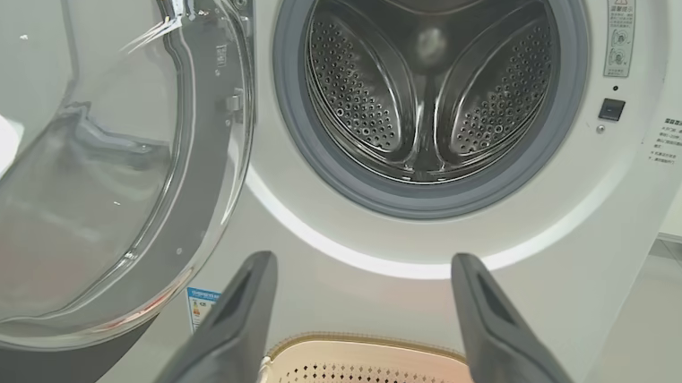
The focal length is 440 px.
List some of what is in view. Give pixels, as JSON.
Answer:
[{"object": "drum", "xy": [430, 59]}]

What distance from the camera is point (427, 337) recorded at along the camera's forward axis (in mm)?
561

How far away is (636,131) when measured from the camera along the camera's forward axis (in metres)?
0.419

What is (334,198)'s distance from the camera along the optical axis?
52.8 centimetres

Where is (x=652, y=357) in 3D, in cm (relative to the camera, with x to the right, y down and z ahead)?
(62.0, 33.0, 79.9)

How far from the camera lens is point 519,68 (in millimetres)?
713

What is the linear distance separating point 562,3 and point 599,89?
9.0 cm

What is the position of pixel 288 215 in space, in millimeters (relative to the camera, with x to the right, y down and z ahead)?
(-63, 30, 538)

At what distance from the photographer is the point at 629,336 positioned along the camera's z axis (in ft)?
2.742

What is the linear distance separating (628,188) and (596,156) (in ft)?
0.159

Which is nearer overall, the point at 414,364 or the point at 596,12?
the point at 596,12

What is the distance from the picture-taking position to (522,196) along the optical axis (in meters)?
0.485

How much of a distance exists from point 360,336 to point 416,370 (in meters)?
0.082

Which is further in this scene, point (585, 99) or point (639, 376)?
point (639, 376)

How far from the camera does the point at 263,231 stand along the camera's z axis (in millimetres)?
545

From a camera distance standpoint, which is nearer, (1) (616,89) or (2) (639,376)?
(1) (616,89)

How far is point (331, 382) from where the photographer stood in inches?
21.96

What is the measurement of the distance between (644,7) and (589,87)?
8.0 centimetres
